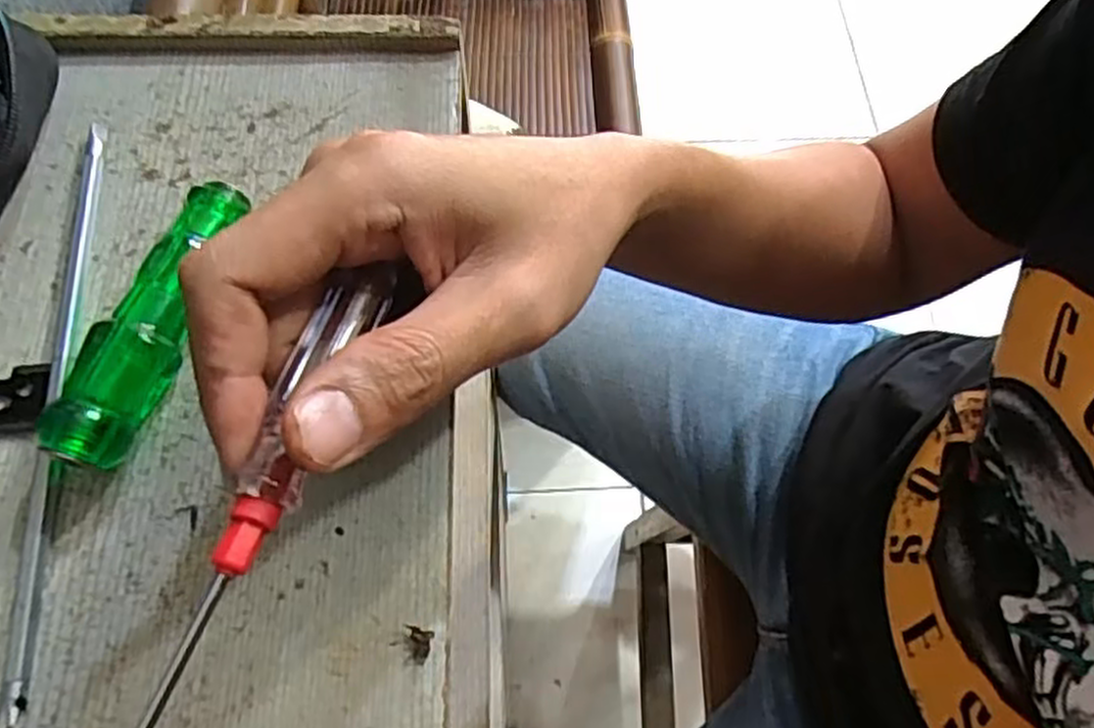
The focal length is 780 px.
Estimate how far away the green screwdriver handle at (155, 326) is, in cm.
24.4
